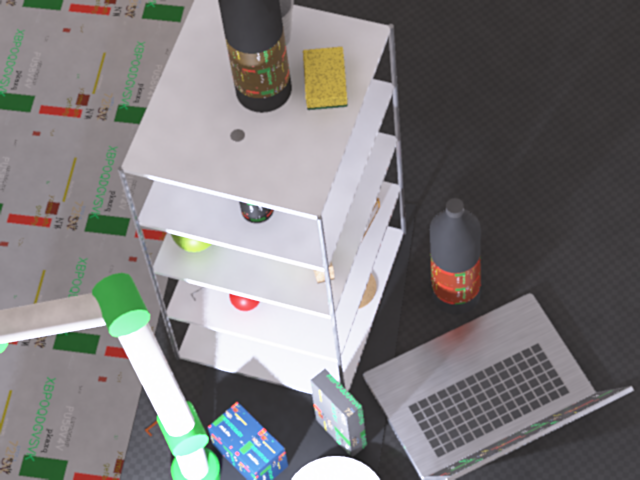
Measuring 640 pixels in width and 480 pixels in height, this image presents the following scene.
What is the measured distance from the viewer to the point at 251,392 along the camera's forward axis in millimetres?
3387

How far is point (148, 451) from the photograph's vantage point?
3.346m

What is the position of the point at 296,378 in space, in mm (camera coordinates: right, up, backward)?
(-42, -248, -3385)

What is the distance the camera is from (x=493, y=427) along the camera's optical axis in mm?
3306

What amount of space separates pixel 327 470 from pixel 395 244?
0.474 meters

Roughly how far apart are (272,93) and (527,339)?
2.596ft

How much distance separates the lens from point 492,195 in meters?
3.561

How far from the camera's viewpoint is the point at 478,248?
3.280m

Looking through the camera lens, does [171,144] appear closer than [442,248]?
Yes

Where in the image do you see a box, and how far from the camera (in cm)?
(338, 412), 318.7 cm

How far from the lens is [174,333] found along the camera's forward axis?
11.355 feet

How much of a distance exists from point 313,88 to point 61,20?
1.917 metres

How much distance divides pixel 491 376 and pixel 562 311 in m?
0.190

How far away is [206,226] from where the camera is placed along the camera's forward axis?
118.08 inches

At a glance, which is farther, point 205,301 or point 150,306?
point 150,306

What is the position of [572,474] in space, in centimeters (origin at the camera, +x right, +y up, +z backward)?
(43.7, -40.6, -326.8)

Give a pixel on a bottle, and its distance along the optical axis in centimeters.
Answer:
(455,258), 326.0 centimeters

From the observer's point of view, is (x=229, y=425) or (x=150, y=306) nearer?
(x=229, y=425)

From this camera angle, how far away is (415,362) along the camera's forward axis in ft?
11.090
